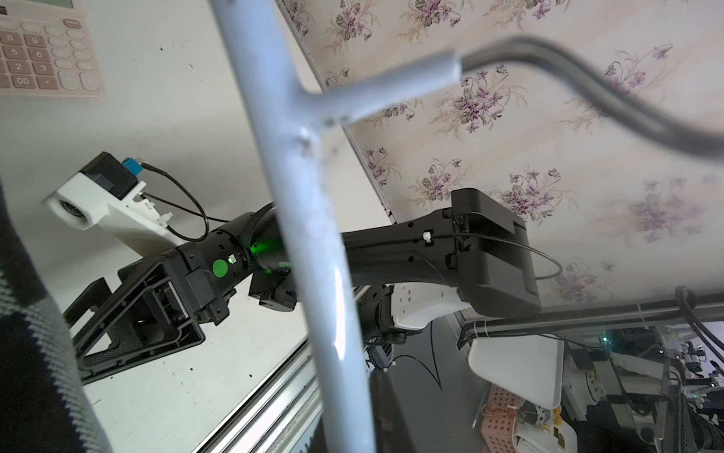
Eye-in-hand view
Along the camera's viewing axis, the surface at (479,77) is 67.2cm out.
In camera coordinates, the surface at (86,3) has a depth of 46.1cm.
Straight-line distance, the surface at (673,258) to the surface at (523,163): 31.3cm.
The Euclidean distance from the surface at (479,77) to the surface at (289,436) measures 72.4cm.
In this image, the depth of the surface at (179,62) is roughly 54.2cm.
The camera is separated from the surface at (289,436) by 50.8cm.
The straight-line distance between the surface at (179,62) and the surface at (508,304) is 61.4cm.
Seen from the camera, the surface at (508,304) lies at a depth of 27.7cm.
